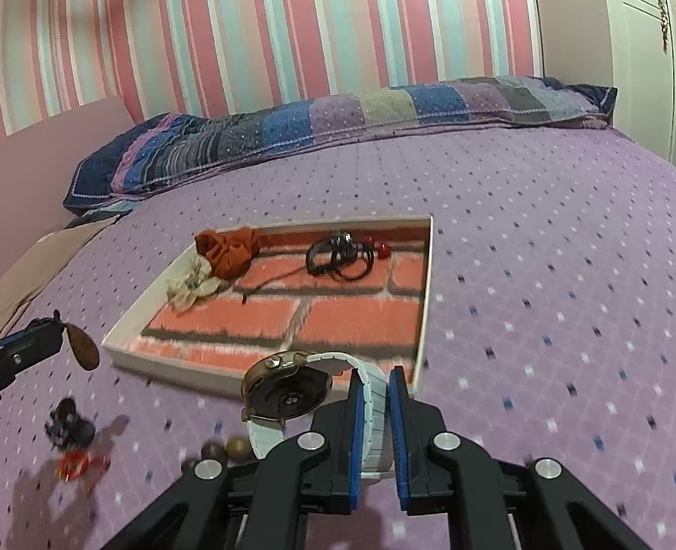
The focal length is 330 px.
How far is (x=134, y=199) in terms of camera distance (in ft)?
3.357

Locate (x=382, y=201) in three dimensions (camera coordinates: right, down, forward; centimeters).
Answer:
(6.9, -11.6, 51.2)

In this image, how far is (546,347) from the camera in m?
0.221

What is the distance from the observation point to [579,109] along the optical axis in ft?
2.803

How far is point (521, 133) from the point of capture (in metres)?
0.802

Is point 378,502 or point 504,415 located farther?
point 504,415

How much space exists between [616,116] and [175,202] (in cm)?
154.9

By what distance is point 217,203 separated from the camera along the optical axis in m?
0.735

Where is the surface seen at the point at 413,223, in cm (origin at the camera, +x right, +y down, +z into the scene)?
(8.8, -6.1, 37.9)

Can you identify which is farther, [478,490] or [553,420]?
[553,420]

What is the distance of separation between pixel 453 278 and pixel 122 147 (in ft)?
4.932

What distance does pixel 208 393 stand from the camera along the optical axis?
0.255m

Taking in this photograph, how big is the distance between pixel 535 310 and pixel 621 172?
56.7 centimetres

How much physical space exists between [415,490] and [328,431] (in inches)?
1.20

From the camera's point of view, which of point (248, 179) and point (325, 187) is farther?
point (248, 179)

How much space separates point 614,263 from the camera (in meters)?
0.279

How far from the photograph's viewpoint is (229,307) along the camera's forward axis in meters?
0.354

